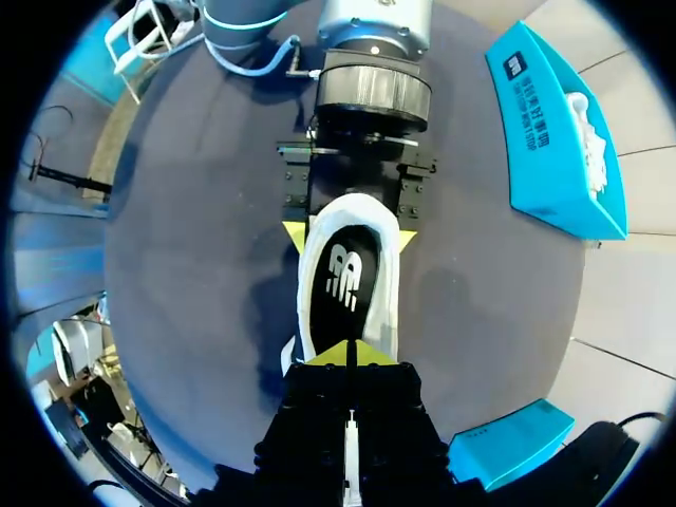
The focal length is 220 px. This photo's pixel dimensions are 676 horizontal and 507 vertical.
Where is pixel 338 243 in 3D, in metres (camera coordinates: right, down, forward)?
(-0.013, -0.015, 0.195)

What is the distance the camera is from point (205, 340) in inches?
8.84

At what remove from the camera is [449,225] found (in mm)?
254

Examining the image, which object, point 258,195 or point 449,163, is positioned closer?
point 258,195

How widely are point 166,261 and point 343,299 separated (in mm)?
233

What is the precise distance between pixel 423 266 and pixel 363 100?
20.0 cm

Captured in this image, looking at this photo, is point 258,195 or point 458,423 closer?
point 258,195

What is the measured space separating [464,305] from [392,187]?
0.582 ft

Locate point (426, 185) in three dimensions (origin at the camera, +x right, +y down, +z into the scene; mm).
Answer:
(88, -90, 247)

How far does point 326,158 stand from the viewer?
23.0 cm

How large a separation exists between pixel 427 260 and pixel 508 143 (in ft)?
0.81

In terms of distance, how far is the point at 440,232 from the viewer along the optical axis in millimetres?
253

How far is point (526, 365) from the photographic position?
0.980ft

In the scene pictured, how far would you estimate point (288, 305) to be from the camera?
0.24 metres

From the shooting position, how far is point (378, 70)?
0.08 m

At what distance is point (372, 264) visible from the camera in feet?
0.66

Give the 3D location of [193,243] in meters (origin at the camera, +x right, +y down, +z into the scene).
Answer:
(-0.190, -0.020, 0.216)

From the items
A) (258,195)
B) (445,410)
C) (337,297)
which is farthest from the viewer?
(445,410)

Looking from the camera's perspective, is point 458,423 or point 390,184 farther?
point 458,423

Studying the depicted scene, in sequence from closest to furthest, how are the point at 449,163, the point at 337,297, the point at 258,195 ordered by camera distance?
the point at 337,297
the point at 258,195
the point at 449,163

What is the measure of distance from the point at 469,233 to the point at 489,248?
0.04 meters

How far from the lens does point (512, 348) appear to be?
28.7cm

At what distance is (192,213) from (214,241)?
49mm
